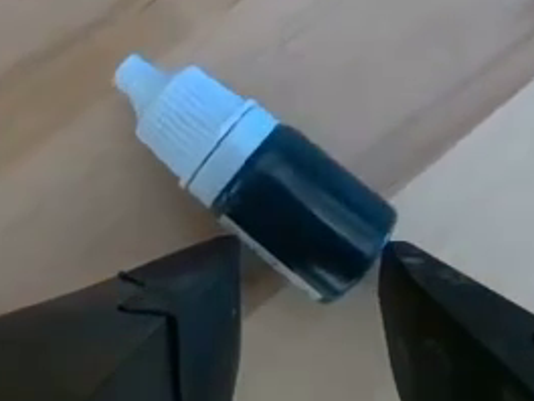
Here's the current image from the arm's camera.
Q1. Would a rightward swipe starting at the small white-capped bottle @ (x=306, y=213), as seen by the camera, head toward the white cap @ (x=201, y=128)?
A1. no

Q2. If the arm must stay on the far side of the small white-capped bottle @ (x=306, y=213) from the white cap @ (x=201, y=128), which side of the small white-capped bottle @ (x=306, y=213) should it be on, left or right?
A2. right

Q3. If the gripper ignored the item closer to the image's top edge, which of the white cap @ (x=201, y=128) or the small white-capped bottle @ (x=306, y=213) would it pick?
A3. the small white-capped bottle

